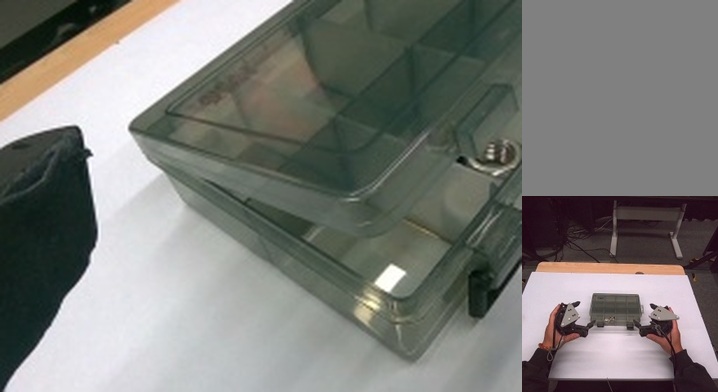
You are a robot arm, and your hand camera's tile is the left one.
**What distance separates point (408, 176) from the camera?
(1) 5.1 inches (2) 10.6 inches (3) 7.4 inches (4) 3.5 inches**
1

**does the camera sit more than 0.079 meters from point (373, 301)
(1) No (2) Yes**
2

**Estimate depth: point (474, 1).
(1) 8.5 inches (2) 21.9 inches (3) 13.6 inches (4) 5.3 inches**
1

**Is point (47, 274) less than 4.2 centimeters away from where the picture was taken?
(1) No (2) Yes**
1

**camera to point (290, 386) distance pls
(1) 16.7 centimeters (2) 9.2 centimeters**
1

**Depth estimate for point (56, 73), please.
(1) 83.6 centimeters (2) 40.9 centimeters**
2

